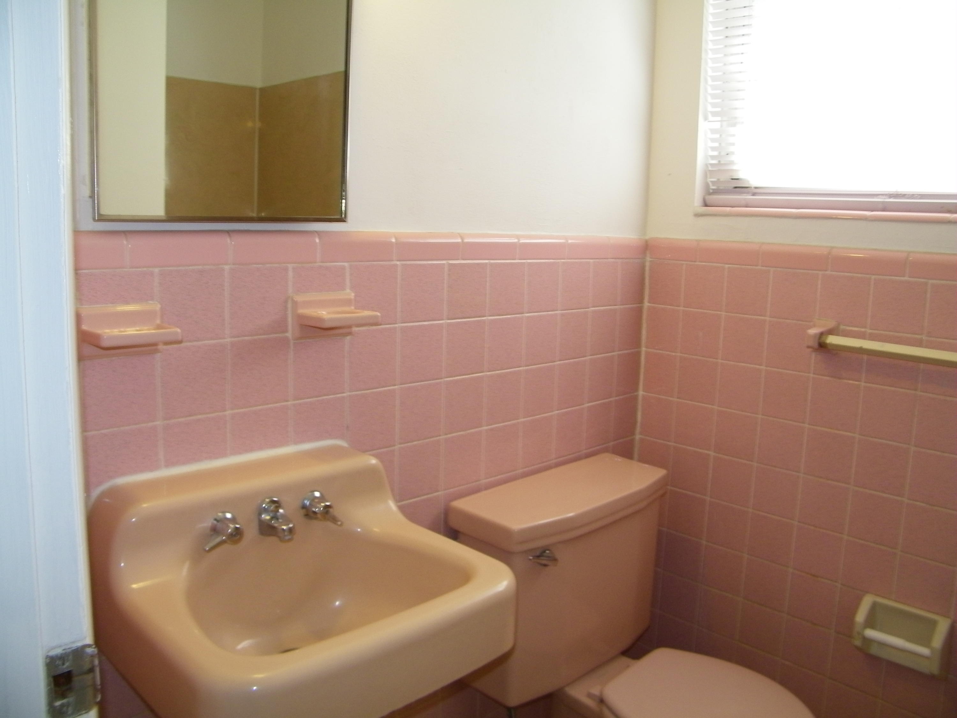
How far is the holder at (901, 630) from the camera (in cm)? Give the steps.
Edges: (854, 620), (945, 648)
Actual span ≈ 19.2 cm
Span in pixels = √((945 - 854)² + (648 - 620)²) = 95 px
Focal length ≈ 770 px
Distance from the camera = focal length · actual span / span in pixels = 770 · 19.2 / 95 = 155.6 cm
